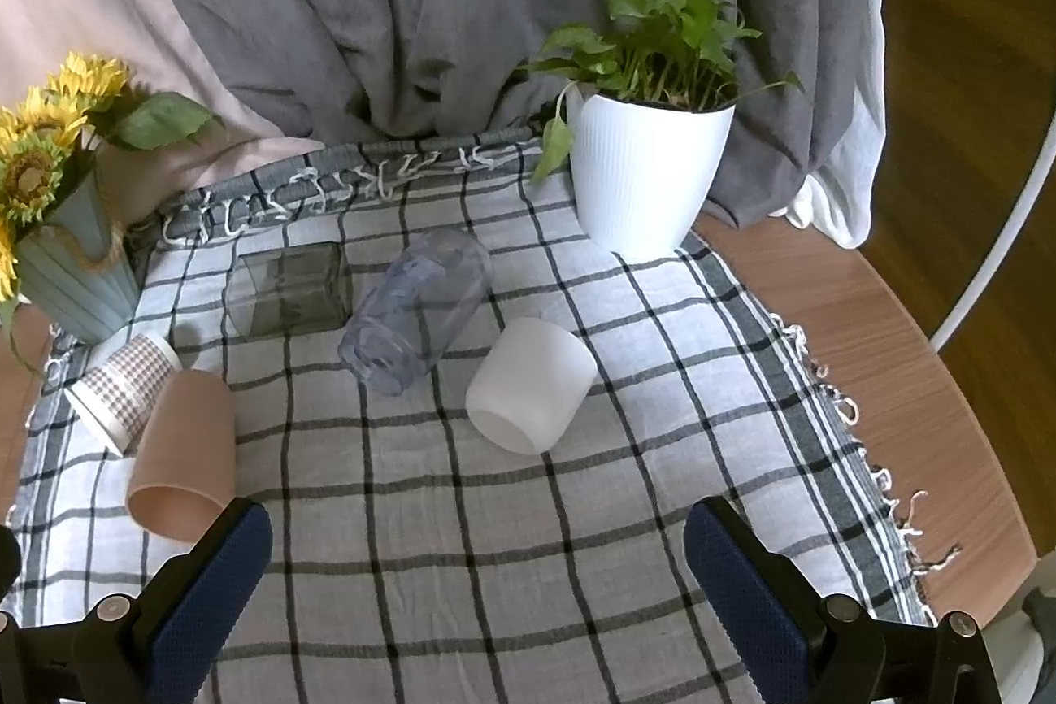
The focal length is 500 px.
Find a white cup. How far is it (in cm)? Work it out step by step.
Position in the image: (526, 390)
Endpoints: (484, 359), (575, 412)
Span in the image = √((575 - 484)² + (412 - 359)²) = 105 px
Real span ≈ 6.3 cm
Depth = focal length · real span / span in the image = 500 · 6.3 / 105 = 30.0 cm
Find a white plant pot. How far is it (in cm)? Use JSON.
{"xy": [643, 167], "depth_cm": 34.3}
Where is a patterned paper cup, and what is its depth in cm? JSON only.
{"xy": [115, 394], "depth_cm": 30.5}
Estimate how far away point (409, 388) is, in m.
0.358
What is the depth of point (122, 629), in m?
0.055
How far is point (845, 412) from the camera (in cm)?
31.4
